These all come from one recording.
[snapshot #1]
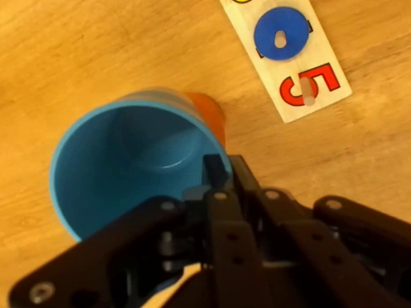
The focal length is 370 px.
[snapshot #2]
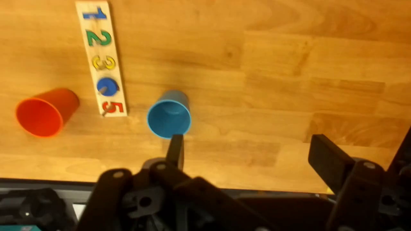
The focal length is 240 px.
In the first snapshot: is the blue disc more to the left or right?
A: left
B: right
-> B
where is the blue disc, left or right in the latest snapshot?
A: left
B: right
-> A
